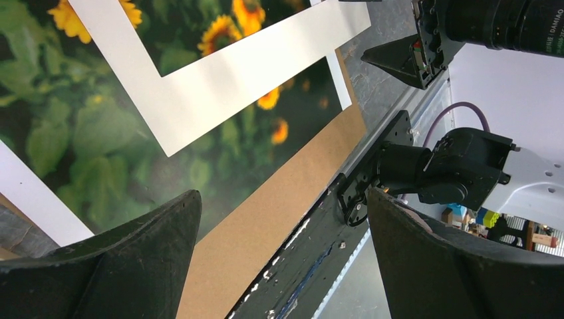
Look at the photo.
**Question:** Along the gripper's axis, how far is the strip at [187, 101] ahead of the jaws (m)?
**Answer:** Approx. 0.088 m.

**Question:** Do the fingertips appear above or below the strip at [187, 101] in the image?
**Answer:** Below.

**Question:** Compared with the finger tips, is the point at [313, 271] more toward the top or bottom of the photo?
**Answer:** Bottom.

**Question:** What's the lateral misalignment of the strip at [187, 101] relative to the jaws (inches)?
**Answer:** 2.8 in left.

